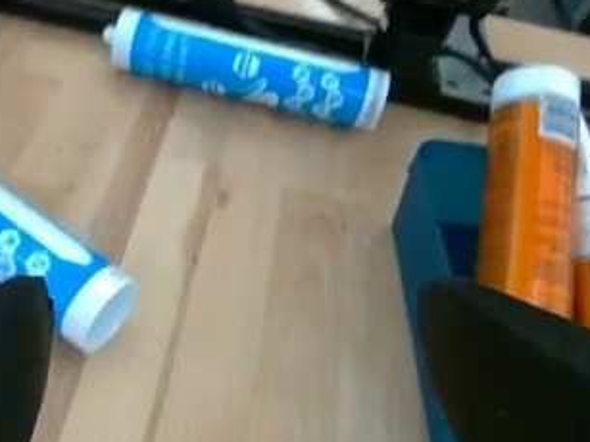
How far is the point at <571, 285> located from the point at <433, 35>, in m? about 0.235 m
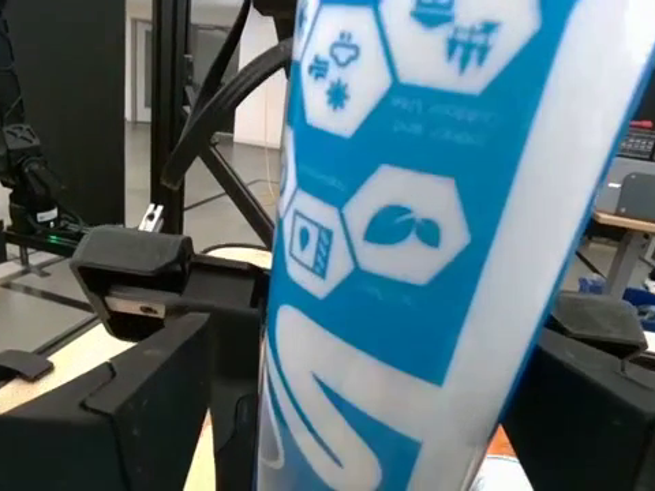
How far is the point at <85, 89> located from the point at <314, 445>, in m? about 2.767 m
